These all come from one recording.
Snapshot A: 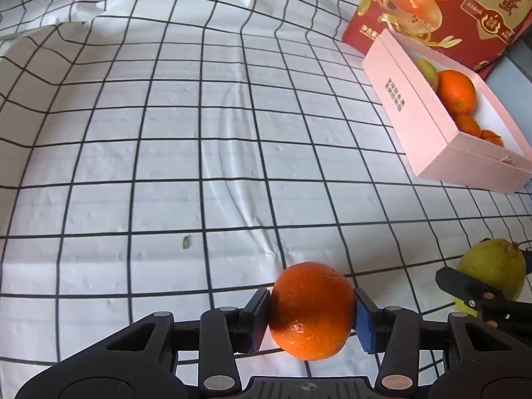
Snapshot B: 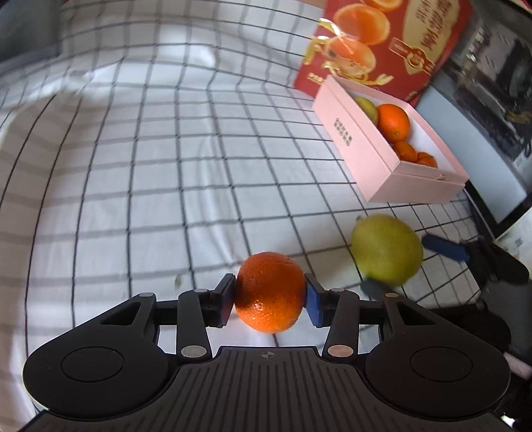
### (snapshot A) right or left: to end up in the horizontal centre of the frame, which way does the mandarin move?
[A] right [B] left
[B] left

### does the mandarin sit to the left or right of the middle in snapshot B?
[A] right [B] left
[A] right

